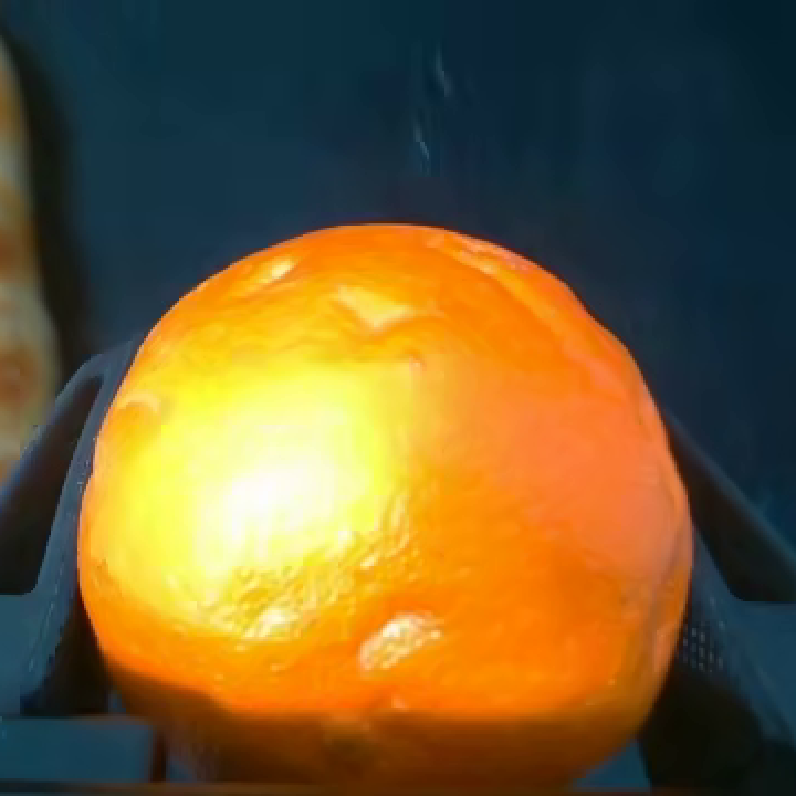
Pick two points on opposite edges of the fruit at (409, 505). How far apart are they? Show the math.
Real size ≈ 6.4 cm
Endpoints: (85, 505), (686, 505)
Size in pixels = 686 − 85 = 601 px
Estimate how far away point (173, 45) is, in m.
0.153
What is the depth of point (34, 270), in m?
0.167
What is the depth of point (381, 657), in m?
0.062
